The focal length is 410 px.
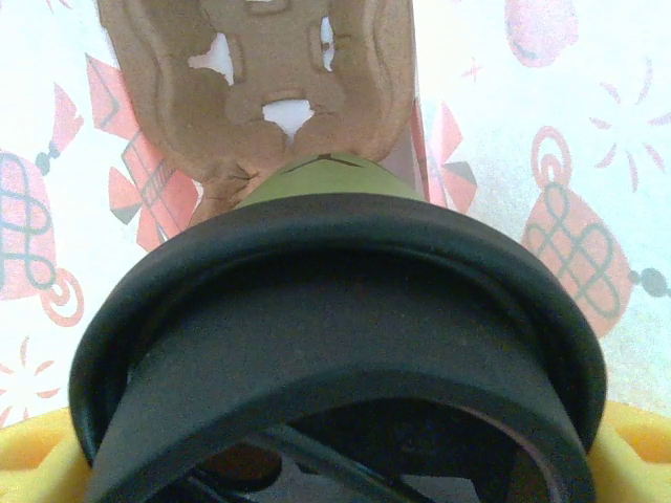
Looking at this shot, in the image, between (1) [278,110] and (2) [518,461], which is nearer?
(2) [518,461]

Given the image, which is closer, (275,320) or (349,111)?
(275,320)

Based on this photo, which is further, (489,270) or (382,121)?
(382,121)

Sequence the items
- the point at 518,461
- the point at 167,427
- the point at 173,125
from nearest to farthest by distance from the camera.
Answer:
the point at 167,427 → the point at 518,461 → the point at 173,125

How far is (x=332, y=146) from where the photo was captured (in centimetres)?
16.3

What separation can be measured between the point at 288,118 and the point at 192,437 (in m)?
0.140

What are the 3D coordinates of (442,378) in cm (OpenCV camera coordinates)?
(1.2, 1.4, 4.6)

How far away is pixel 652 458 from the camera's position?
64 mm

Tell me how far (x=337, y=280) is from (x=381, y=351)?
0.012 meters

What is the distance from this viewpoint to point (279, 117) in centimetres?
16.4

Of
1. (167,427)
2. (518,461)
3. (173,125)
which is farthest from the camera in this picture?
(173,125)

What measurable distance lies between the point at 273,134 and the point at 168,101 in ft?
0.134

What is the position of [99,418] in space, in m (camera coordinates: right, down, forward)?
(-0.037, 0.026, 0.065)

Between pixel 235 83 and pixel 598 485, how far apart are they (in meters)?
0.160

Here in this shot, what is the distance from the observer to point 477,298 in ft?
0.197

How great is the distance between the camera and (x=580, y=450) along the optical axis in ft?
0.177

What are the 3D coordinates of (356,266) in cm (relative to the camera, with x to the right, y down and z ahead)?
(0.4, 0.2, 5.7)

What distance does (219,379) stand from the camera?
4.8cm

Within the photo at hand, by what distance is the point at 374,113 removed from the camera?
160 mm

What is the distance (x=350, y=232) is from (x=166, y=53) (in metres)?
0.134

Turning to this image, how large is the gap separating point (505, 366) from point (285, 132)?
13.5cm

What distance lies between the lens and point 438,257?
5.7 cm

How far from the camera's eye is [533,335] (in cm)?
6.5
